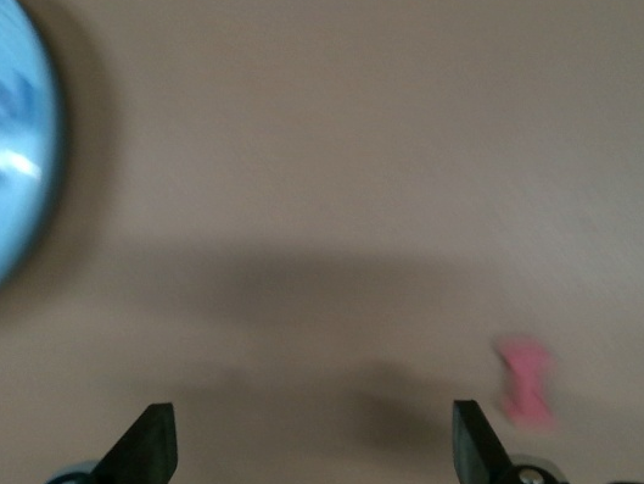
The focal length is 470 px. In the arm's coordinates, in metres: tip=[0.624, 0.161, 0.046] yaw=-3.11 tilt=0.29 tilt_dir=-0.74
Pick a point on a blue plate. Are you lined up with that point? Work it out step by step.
Blue plate: pixel (6, 95)
Going straight down, the gripper lands at: (345, 377)
Error right in the picture: about -0.181 m
Error up in the picture: about 0.145 m
Picture right, in the arm's axes = (cos(yaw), sin(yaw)) = (cos(-3.11), sin(-3.11)) = (-1.000, -0.032)
Picture up, in the arm's axes = (-sin(yaw), cos(yaw)) = (0.032, -1.000)
Move = error right * picture right + error up * picture up = -0.181 * (-1.000, -0.032) + 0.145 * (0.032, -1.000) = (0.186, -0.139) m
Target = tip + move = (0.624, 0.161) + (0.186, -0.139) = (0.810, 0.022) m
Length of the move = sqrt(0.186^2 + (-0.139)^2) = 0.232 m
Lined up (within 0.02 m)? 0.232 >= 0.02, so no
